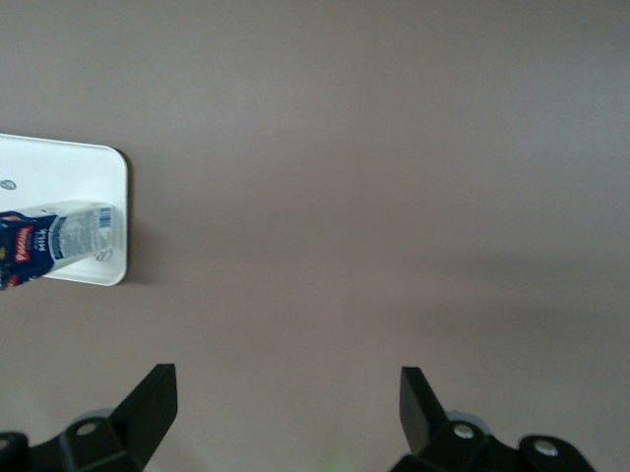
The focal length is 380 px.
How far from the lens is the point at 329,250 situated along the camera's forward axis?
567mm

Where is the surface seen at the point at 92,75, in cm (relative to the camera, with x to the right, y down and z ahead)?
(-32.9, -23.7, 55.1)

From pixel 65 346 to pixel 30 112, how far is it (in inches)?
15.12

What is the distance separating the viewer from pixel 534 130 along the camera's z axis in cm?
50.7

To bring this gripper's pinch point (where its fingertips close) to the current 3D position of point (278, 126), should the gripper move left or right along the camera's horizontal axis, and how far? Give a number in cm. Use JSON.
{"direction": "left", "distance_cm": 4.5}

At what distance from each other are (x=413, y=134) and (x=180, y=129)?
0.33 m

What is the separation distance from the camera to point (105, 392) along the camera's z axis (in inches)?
25.84

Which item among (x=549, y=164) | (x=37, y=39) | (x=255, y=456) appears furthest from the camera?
(x=255, y=456)

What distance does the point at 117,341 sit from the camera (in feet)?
2.08

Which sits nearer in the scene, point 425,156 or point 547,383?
point 425,156

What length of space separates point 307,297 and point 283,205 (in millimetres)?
146

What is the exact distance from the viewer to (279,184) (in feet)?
1.82

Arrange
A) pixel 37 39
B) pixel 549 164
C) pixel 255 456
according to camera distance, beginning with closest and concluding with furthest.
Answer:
pixel 549 164 → pixel 37 39 → pixel 255 456

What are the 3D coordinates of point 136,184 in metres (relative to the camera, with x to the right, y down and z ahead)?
(-0.276, -0.081, 0.577)

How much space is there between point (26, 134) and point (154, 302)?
0.32 m

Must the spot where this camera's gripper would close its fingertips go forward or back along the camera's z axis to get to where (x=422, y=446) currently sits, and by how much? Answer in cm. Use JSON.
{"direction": "back", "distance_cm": 4.8}

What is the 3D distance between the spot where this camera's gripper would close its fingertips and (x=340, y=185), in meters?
0.41

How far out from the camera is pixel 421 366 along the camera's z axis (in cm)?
58.9

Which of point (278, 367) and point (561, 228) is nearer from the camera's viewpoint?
point (561, 228)

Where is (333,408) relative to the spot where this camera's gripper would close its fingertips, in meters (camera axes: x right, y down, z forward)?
(0.036, 0.220, 0.455)

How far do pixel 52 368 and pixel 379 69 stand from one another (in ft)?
2.38

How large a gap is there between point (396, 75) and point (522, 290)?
1.164 ft

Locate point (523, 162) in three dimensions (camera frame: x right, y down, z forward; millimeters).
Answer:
(281, -102, 517)

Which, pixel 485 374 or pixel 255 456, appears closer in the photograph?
pixel 485 374

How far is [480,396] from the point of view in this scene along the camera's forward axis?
589 mm

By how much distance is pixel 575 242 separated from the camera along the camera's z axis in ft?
1.74

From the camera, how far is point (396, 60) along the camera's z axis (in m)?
0.51
